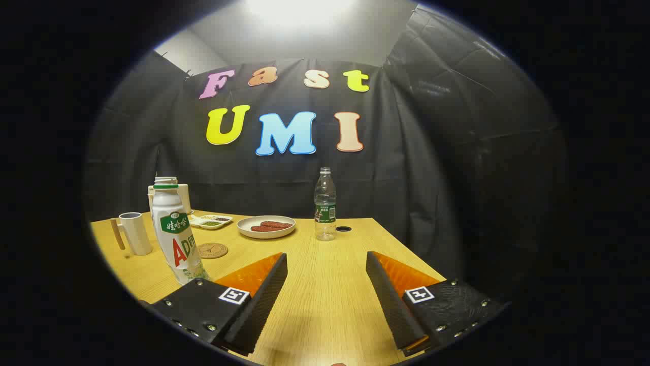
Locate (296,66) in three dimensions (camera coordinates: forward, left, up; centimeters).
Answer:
(90.9, 25.1, 107.4)

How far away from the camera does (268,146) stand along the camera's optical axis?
0.906m

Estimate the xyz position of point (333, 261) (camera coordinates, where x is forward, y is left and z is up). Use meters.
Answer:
(0.318, -0.008, -0.172)

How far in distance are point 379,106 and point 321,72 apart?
51.9 centimetres

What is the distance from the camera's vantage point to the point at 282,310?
15.2cm

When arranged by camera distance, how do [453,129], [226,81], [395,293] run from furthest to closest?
[226,81]
[453,129]
[395,293]

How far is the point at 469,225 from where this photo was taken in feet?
1.641

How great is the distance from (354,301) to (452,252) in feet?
2.153

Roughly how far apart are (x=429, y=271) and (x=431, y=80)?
0.982 m

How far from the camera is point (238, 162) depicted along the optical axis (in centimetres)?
89.4

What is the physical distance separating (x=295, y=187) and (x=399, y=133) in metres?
0.700

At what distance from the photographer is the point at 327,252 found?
371mm

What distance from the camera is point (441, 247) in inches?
23.76

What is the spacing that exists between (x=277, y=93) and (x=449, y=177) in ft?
3.793

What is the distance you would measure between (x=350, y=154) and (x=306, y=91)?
0.583m

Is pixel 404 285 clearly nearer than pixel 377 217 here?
Yes

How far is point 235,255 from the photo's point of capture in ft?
1.027

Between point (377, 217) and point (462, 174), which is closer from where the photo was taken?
point (462, 174)

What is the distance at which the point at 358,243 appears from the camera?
423 millimetres

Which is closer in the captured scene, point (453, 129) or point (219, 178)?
point (453, 129)

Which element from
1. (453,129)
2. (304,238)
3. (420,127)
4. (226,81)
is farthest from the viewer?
(226,81)

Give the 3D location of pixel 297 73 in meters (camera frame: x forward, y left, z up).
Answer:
(0.911, 0.232, 0.960)

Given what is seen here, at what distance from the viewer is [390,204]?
2.947 ft
